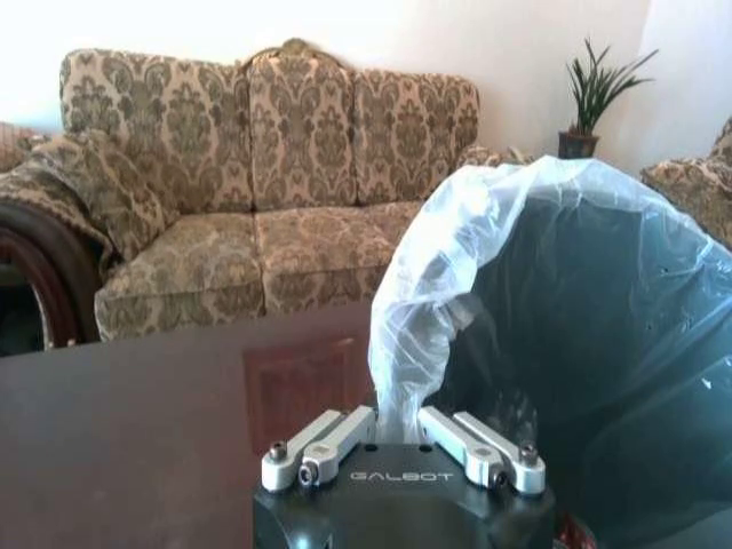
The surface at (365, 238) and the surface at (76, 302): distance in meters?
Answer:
It comes to 1.02m.
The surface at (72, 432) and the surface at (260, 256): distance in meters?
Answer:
It comes to 0.82m.
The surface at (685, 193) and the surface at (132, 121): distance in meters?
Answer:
It comes to 2.29m.
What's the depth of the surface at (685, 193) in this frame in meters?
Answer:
About 1.47m from the camera.
